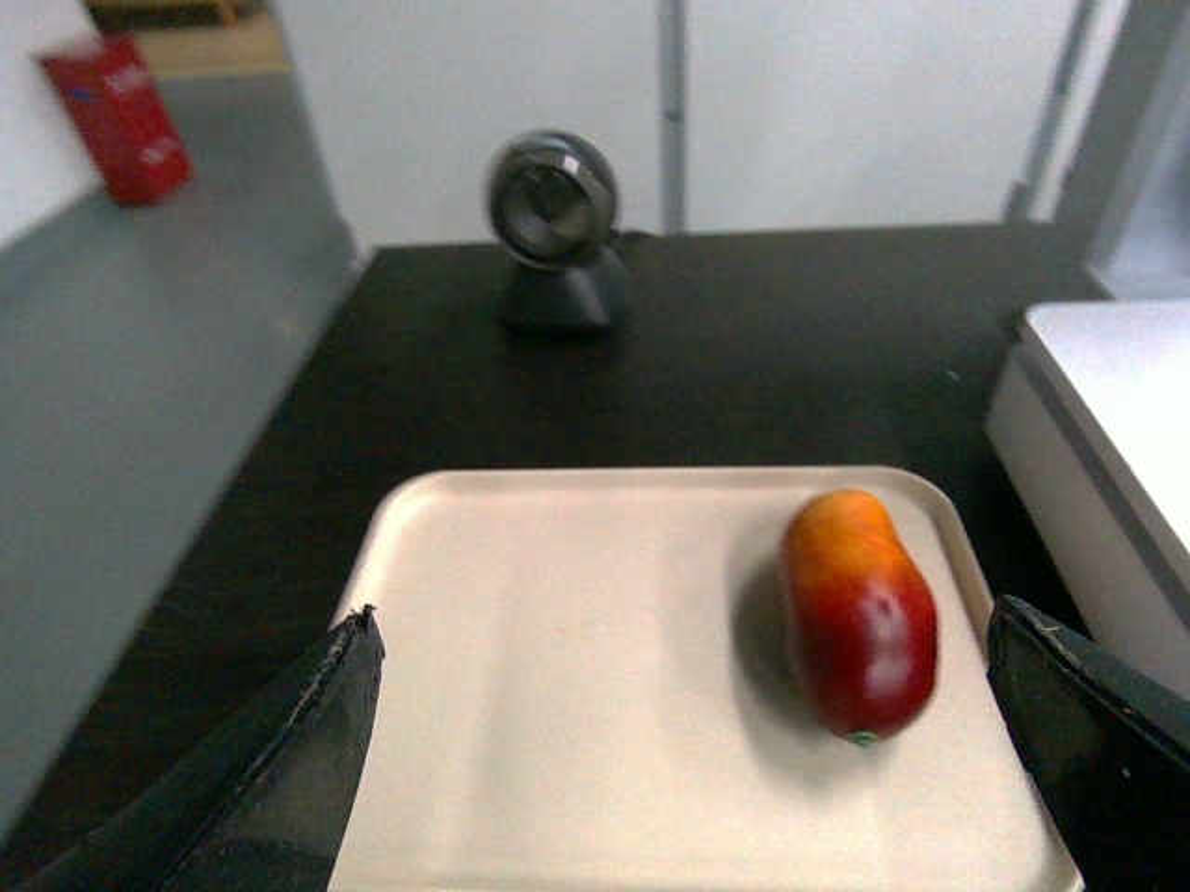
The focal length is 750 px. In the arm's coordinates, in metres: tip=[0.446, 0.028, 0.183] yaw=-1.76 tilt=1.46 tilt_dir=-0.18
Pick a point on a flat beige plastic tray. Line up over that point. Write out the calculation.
Flat beige plastic tray: at (560, 634)
Going straight down, the gripper lands: below the picture
Offset right in the picture: about -0.044 m
Offset up in the picture: about 0.167 m
Picture right, in the arm's axes = (cos(yaw), sin(yaw)) = (cos(-1.76), sin(-1.76)) = (-0.188, -0.982)
Picture up, in the arm's axes = (-sin(yaw), cos(yaw)) = (0.982, -0.188)
Move = offset right * picture right + offset up * picture up = -0.044 * (-0.188, -0.982) + 0.167 * (0.982, -0.188) = (0.172, 0.012) m
Target = tip + move = (0.446, 0.028) + (0.172, 0.012) = (0.618, 0.040) m
Distance to move = sqrt(0.172^2 + 0.012^2) = 0.172 m
Already lined up (within 0.02 m)? 0.172 >= 0.02, so no
